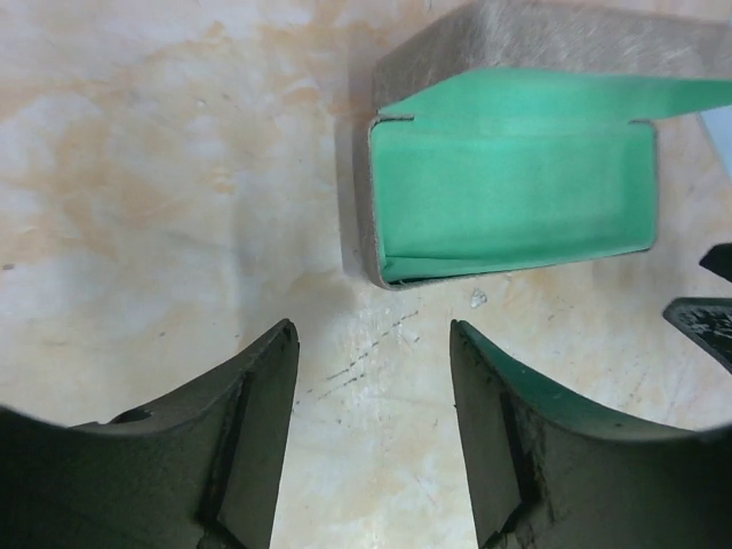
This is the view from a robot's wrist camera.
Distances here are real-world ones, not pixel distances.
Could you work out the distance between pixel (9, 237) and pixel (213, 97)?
~7.8 cm
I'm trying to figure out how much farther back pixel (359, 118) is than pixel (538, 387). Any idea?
~8.7 cm
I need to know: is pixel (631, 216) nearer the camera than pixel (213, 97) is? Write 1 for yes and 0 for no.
0
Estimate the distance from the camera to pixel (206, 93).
~15.4 cm
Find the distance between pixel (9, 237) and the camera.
~13.7 cm
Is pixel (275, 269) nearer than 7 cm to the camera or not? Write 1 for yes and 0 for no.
0
